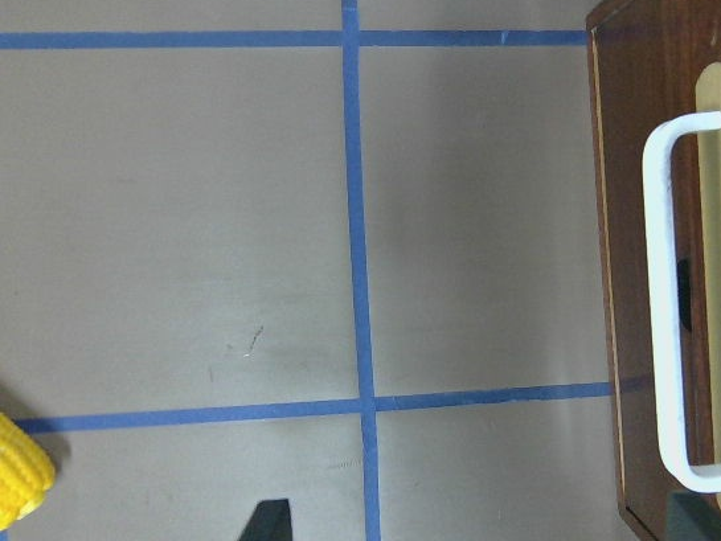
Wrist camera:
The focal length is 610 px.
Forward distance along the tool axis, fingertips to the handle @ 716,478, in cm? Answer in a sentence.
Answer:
That'd be 11.2 cm.
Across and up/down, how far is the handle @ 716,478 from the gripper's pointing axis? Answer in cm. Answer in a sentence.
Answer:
It's 11.6 cm right and 4.0 cm down.
